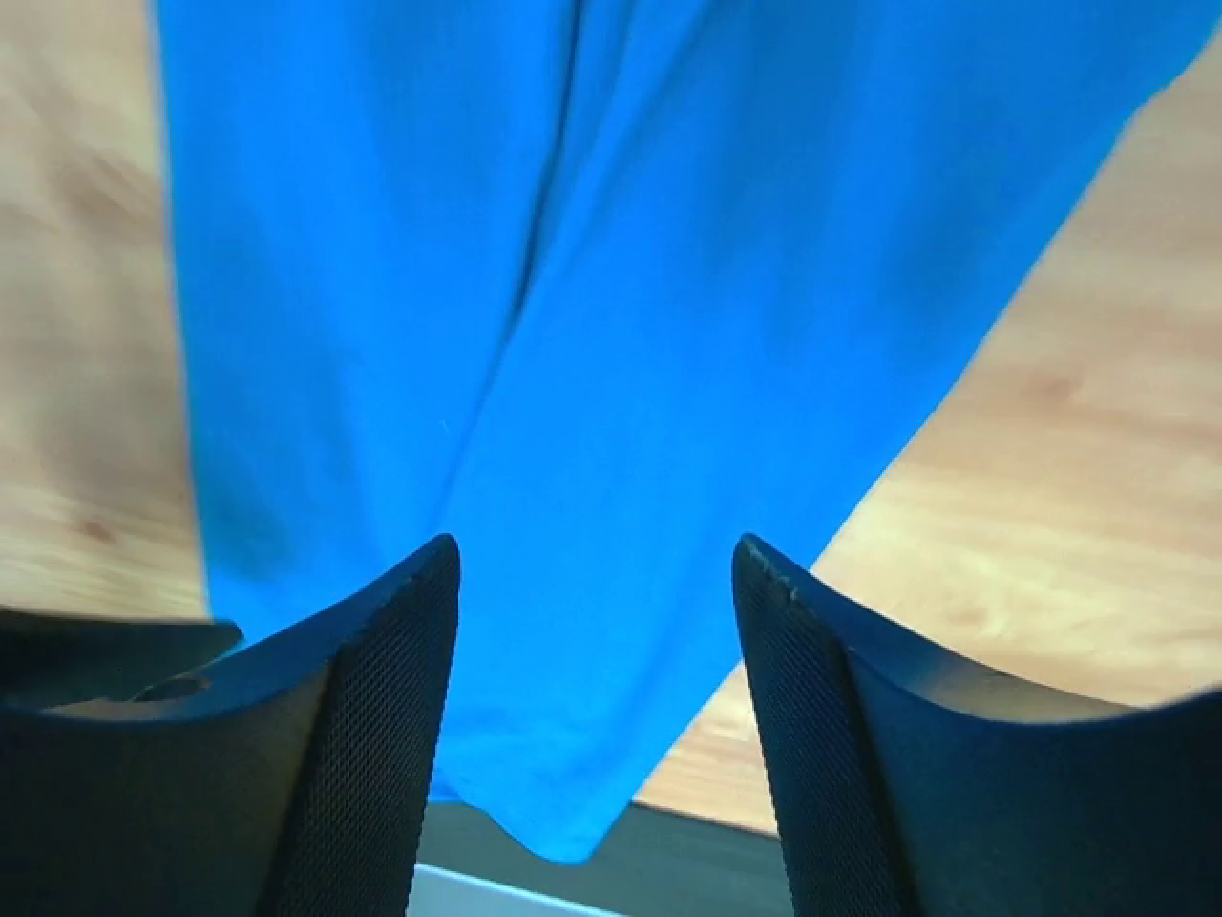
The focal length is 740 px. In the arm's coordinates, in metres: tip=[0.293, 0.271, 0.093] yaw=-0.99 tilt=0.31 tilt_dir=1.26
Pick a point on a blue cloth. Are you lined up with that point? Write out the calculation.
Blue cloth: pixel (596, 287)
Where the gripper would land: (654, 363)
Error right in the picture ~ -0.017 m
Error up in the picture ~ 0.022 m
Picture right, in the arm's axes = (cos(yaw), sin(yaw)) = (cos(-0.99), sin(-0.99)) = (0.549, -0.836)
Picture up, in the arm's axes = (-sin(yaw), cos(yaw)) = (0.836, 0.549)
Move = error right * picture right + error up * picture up = -0.017 * (0.549, -0.836) + 0.022 * (0.836, 0.549) = (0.009, 0.026) m
New position = tip + move = (0.293, 0.271) + (0.009, 0.026) = (0.302, 0.297) m
Length of the move = sqrt(0.009**2 + 0.026**2) = 0.028 m
Lined up (within 0.02 m)? 0.028 >= 0.02, so no
